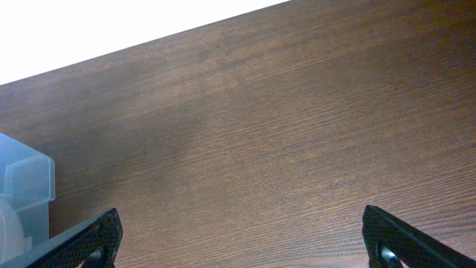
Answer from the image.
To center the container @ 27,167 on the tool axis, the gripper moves 31.7 cm left and 12.6 cm down.
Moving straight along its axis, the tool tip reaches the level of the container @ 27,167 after 23.3 cm.
